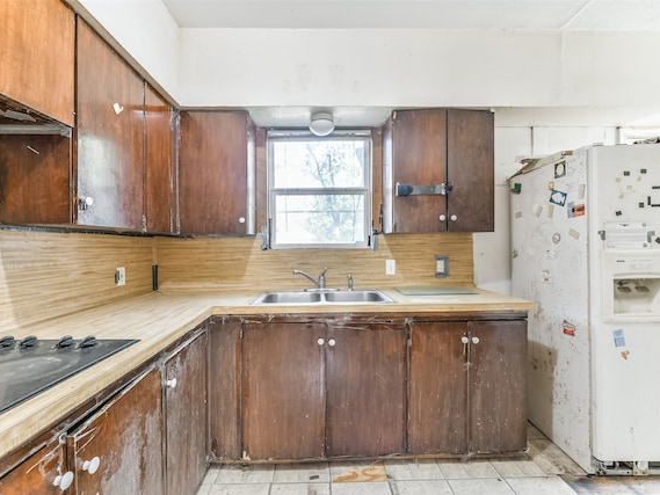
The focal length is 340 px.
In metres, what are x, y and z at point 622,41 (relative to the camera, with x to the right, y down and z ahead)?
(1.96, -1.39, 2.34)

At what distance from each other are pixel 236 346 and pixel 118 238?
3.36 feet

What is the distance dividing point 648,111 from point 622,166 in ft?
3.33

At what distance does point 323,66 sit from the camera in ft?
7.39

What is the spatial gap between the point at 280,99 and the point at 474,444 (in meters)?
2.46

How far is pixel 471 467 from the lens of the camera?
2005 millimetres

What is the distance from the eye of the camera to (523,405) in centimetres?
203

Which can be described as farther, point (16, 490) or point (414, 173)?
point (414, 173)

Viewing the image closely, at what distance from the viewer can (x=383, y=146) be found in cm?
259

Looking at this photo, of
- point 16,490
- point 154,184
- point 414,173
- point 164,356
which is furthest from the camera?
point 414,173

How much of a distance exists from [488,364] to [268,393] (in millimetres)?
1294

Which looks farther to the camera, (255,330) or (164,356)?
(255,330)

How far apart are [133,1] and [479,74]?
6.82 feet

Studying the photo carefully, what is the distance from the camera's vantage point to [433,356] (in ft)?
6.53

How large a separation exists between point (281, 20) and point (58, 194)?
1711 mm

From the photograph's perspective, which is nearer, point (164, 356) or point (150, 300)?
point (164, 356)

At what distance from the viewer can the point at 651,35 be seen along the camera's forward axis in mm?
2345

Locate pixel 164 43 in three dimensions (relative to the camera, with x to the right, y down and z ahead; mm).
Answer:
(-983, -1209, 1972)

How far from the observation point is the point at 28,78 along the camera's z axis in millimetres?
1048

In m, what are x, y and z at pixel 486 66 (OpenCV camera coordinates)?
(1.05, -1.21, 2.31)

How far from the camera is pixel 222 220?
2.23 metres

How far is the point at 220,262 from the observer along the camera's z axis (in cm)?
260

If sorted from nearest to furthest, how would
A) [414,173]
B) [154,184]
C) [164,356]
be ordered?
1. [164,356]
2. [154,184]
3. [414,173]
